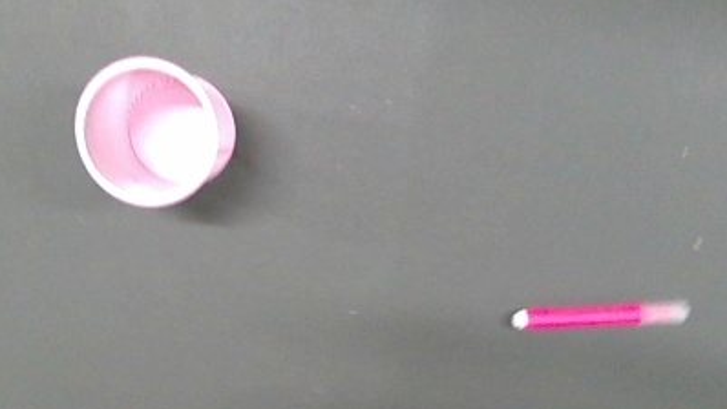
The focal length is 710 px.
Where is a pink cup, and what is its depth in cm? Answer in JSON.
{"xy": [152, 130], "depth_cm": 53.3}
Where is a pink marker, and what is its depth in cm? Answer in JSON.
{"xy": [601, 316], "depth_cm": 55.7}
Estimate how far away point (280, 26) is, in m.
0.515
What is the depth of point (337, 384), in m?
0.581
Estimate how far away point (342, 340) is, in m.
0.571
